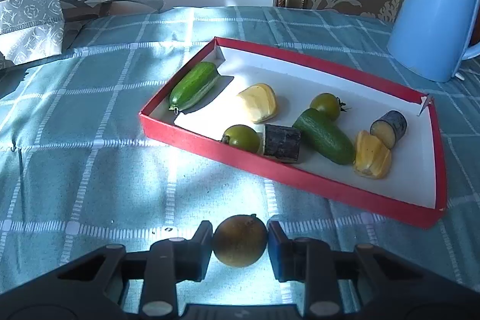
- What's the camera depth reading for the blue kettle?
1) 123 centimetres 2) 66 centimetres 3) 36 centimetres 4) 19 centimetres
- 3
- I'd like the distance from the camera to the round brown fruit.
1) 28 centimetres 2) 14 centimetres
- 2
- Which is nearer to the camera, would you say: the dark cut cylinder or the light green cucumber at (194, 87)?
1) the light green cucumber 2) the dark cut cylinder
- 2
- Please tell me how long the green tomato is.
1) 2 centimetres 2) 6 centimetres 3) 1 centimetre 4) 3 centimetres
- 4
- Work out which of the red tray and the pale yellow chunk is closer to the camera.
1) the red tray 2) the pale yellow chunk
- 1
